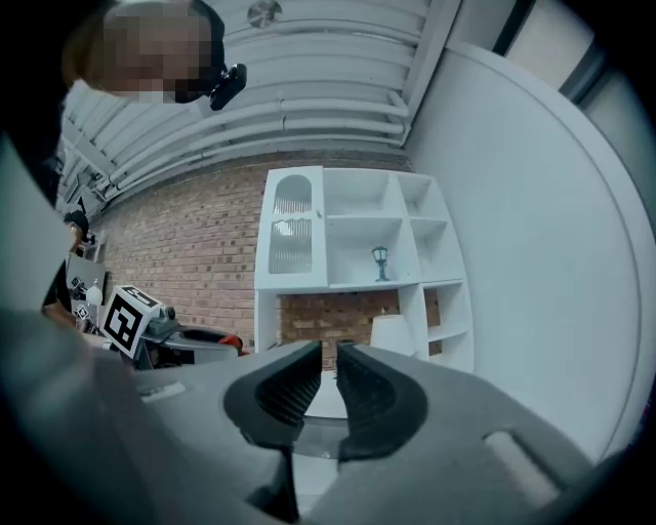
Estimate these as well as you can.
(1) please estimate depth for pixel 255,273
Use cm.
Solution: I'd estimate 60.9 centimetres.
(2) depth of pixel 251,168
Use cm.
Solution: The camera is 120.2 centimetres from pixel 251,168.
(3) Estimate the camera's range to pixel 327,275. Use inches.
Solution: Maybe 24.3 inches.
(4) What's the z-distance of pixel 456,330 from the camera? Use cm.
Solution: Looks like 60.0 centimetres.
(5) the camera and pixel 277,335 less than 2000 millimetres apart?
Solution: yes
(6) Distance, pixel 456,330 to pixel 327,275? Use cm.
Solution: It comes to 69.7 centimetres.
